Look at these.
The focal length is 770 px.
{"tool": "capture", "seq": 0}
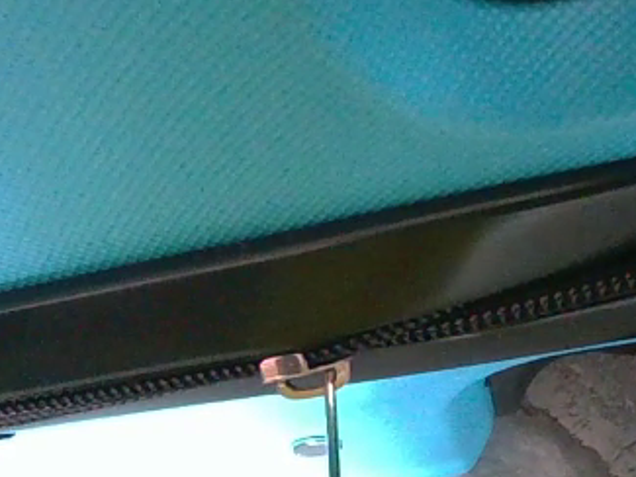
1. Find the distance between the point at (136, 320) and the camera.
It's 9.2 cm away.
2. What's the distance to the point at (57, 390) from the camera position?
Approximately 10.0 cm.
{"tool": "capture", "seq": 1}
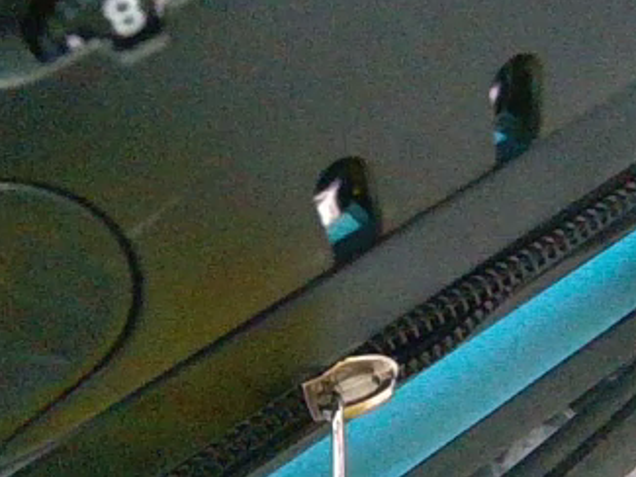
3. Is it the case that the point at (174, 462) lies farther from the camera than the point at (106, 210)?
Yep.
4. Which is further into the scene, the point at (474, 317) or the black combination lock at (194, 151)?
The point at (474, 317), it's more distant.
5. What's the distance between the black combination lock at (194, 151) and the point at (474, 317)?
Looks like 4.3 cm.
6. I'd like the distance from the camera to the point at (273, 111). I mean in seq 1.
Its depth is about 5.5 cm.
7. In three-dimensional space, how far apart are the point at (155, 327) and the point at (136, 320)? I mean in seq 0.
Roughly 0.3 cm.
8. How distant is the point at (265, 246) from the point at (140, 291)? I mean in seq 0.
It comes to 1.6 cm.
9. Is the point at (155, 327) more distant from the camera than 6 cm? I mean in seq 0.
Yep.
